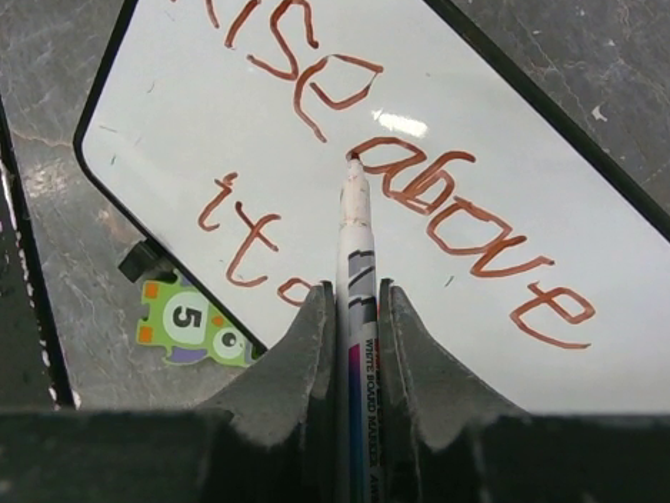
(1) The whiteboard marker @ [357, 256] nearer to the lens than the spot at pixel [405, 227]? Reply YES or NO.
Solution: YES
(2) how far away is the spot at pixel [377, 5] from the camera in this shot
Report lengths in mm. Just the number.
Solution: 220
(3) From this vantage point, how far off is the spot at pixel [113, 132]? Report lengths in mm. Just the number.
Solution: 323
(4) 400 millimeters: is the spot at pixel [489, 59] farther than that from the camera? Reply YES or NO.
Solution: NO
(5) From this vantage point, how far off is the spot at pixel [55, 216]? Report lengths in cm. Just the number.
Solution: 37
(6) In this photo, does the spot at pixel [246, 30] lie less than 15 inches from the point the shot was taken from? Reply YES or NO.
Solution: YES
